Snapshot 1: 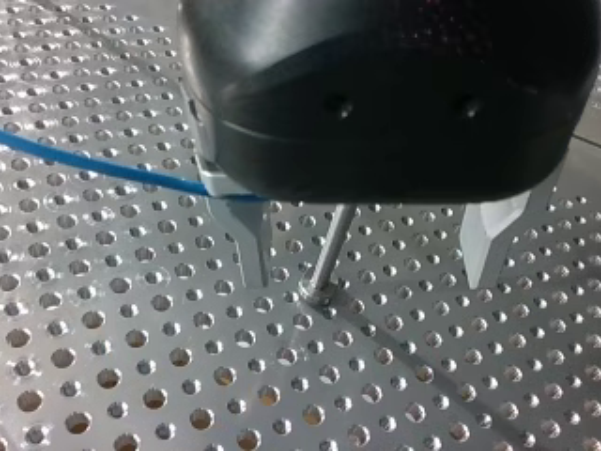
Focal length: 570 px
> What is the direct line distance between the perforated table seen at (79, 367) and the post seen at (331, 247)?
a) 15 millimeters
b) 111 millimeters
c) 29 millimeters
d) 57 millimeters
b
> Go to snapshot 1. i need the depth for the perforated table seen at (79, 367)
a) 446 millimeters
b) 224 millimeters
b
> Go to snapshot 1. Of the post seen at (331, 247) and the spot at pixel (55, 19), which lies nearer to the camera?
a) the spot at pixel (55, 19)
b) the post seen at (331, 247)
b
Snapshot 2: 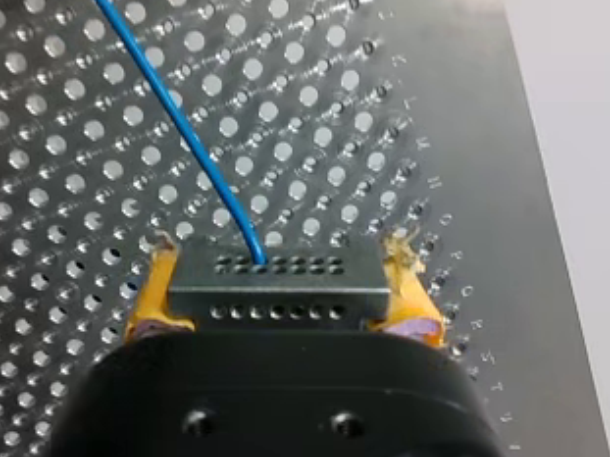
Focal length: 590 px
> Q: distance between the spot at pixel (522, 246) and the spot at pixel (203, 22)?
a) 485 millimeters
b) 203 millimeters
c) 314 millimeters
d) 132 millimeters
b
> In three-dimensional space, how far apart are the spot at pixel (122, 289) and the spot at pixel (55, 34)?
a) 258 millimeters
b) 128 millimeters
b
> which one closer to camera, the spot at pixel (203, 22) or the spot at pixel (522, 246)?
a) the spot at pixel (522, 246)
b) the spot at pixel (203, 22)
b
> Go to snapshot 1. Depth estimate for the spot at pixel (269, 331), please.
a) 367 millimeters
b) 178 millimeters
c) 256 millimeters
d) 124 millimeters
c
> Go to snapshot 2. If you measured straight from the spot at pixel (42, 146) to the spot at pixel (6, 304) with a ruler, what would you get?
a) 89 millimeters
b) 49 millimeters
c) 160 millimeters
a
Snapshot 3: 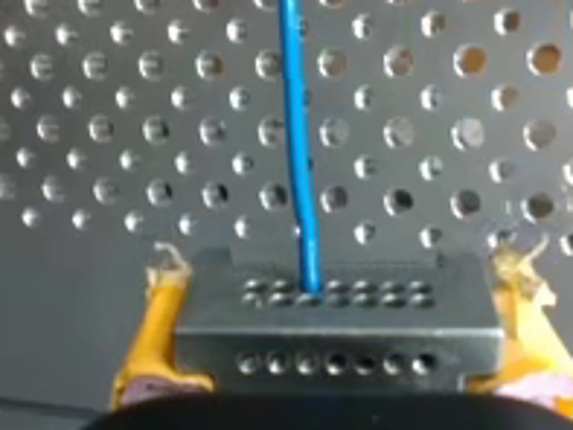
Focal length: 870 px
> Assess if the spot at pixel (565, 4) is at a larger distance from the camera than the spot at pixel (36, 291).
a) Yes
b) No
b
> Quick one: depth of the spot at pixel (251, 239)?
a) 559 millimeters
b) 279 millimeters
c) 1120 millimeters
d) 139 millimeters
b
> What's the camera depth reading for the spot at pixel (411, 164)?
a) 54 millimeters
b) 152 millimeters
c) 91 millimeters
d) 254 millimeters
d
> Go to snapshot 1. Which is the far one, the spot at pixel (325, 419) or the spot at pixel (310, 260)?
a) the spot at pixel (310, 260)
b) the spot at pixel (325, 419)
a
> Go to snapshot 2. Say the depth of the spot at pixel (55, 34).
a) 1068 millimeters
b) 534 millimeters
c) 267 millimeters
c
